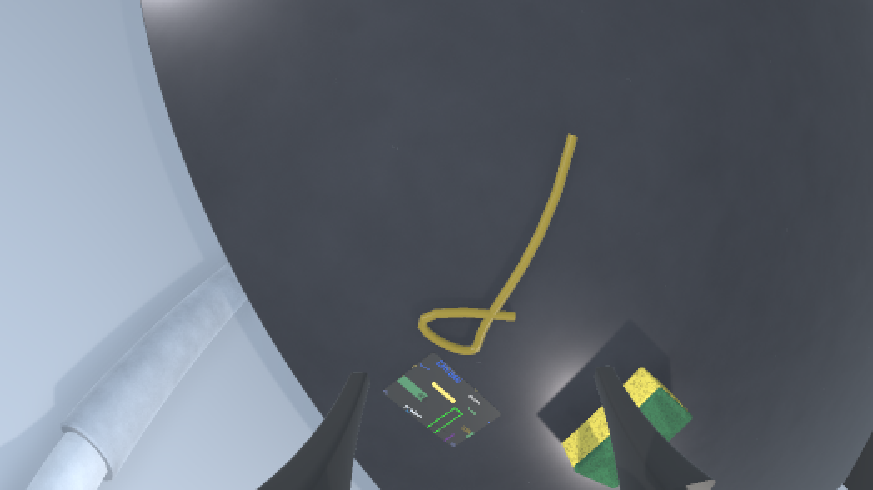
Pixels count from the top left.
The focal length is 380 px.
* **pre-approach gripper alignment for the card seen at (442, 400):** 0.030 meters to the left, 0.137 meters down.
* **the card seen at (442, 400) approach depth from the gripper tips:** 0.116 meters.
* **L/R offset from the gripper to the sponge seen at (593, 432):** 0.100 meters to the right.
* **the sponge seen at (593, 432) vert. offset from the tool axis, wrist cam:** 0.181 meters down.
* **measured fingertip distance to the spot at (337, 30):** 0.211 meters.
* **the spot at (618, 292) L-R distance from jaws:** 0.108 meters to the right.
